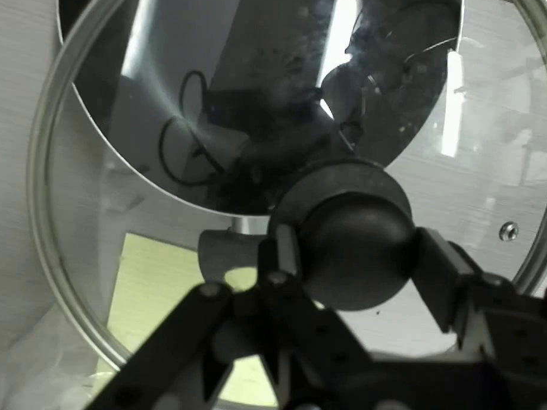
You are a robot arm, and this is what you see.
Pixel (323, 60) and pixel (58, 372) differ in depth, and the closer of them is pixel (323, 60).
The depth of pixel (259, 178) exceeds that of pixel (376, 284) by 0.045 m.
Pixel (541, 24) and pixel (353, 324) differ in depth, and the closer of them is pixel (541, 24).
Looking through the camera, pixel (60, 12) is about 0.352 m away.
